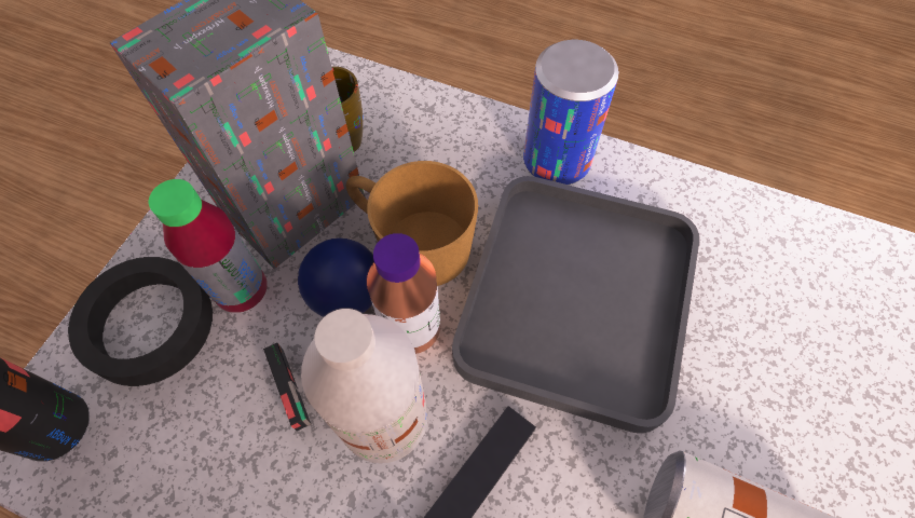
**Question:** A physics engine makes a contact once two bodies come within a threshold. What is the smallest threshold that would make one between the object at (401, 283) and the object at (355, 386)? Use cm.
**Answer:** 1.9

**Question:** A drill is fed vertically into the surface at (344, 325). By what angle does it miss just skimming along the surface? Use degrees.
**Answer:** 90

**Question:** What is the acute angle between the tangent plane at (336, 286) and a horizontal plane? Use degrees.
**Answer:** 37

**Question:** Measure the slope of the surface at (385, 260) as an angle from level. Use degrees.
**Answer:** 0

